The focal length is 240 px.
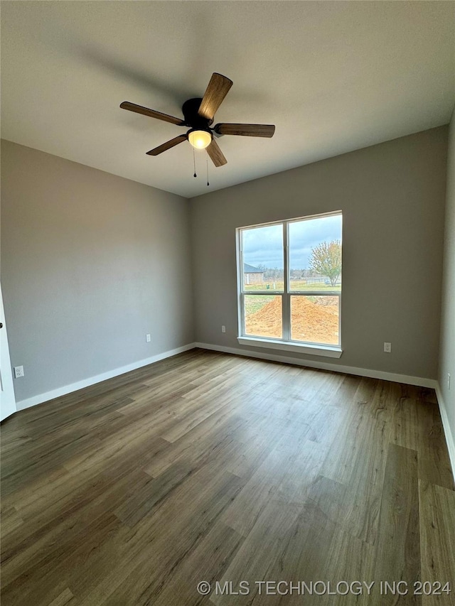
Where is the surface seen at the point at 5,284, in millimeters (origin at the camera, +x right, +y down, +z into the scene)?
(-2265, -188, 2426)

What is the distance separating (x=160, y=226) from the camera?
397 centimetres

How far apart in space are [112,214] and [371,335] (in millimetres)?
3788

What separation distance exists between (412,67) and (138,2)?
73.0 inches

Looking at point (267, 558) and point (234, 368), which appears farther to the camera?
point (234, 368)

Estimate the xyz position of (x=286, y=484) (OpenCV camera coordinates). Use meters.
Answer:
(0.37, 1.15, 1.51)

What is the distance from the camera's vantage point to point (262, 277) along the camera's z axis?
3848 mm

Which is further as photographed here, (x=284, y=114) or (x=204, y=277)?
(x=204, y=277)

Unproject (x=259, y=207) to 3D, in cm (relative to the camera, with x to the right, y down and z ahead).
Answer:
(49, -148, 369)

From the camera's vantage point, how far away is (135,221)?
3.59m

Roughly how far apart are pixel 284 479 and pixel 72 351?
2735 mm

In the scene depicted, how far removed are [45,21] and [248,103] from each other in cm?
138

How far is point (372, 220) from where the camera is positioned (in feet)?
9.37

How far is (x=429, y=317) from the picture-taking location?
2627 mm

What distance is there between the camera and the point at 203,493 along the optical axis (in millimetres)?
1459

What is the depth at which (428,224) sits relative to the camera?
2566mm

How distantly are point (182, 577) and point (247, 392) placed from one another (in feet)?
5.75

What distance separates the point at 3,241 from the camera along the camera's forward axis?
2404mm

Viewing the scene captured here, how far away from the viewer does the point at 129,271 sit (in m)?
3.56

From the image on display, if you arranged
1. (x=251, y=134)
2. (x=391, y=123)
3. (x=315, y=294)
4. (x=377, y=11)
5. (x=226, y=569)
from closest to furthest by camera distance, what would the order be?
(x=226, y=569)
(x=377, y=11)
(x=251, y=134)
(x=391, y=123)
(x=315, y=294)

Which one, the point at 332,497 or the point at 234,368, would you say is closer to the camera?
the point at 332,497

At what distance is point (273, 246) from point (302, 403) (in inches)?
89.8

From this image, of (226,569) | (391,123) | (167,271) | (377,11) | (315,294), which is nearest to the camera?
(226,569)
